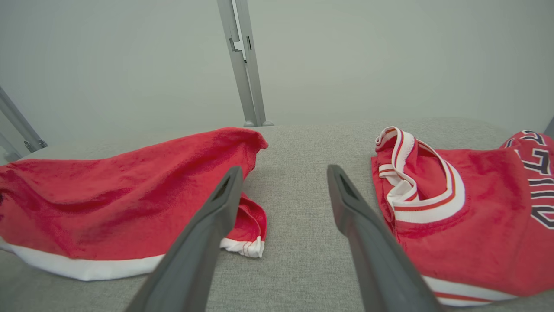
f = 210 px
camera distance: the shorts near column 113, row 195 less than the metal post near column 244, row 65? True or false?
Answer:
true
